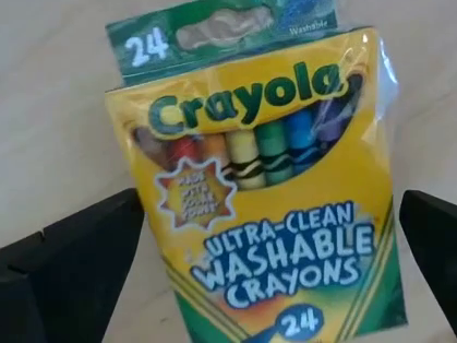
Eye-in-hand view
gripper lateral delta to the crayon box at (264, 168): left by 0.3cm
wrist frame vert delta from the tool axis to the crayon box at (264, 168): up by 1.8cm
